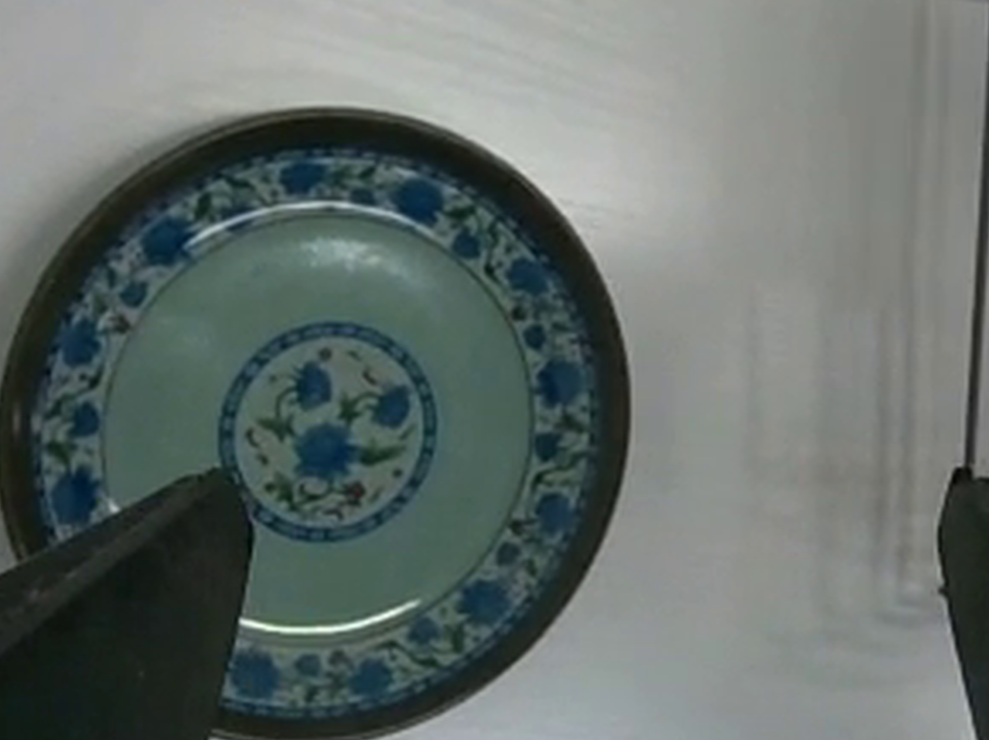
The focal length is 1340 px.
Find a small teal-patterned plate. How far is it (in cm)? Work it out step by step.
Position in the image: (335, 308)
Edges: (94, 211), (555, 611)
Size in the image = √((555 - 94)² + (611 - 211)²) = 610 px
True size ≈ 14.9 cm
Depth = focal length × true size / size in the image = 1340 × 14.9 / 610 = 32.7 cm
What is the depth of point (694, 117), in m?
0.37
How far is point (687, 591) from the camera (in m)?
0.38
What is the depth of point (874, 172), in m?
0.40
